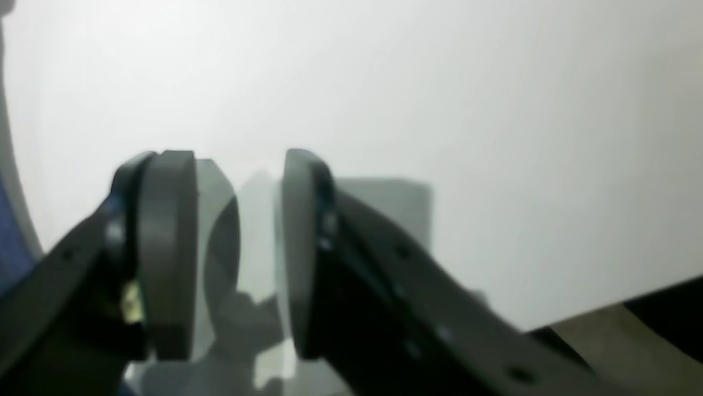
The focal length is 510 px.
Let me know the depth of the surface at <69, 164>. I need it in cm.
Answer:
12
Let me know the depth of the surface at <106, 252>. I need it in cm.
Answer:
8
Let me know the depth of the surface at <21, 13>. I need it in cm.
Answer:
11
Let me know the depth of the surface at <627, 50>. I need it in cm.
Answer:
15
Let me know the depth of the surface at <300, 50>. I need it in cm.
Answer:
13
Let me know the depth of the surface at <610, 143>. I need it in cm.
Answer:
15
